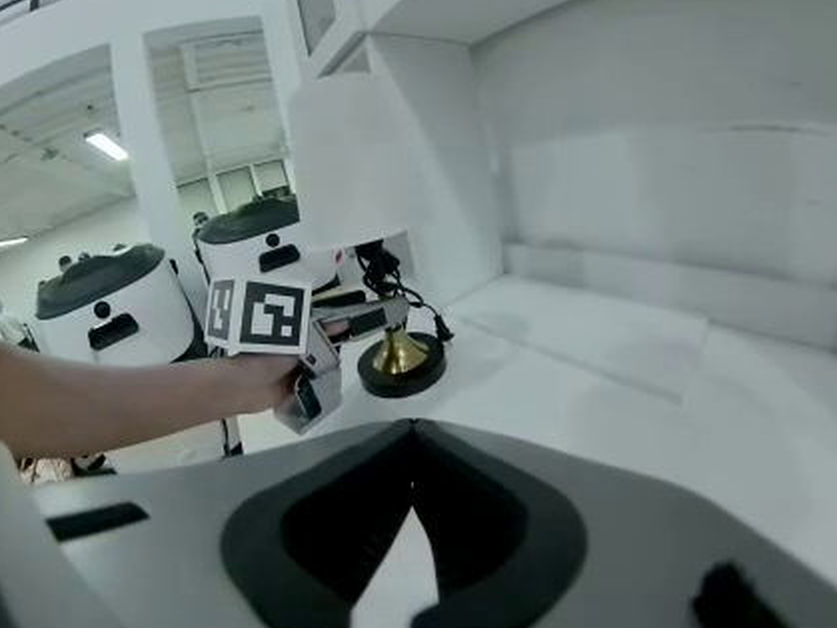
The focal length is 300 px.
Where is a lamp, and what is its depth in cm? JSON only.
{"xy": [360, 195], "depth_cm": 28.4}
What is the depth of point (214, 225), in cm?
108.3
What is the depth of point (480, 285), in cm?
62.4
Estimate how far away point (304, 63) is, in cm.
57.8
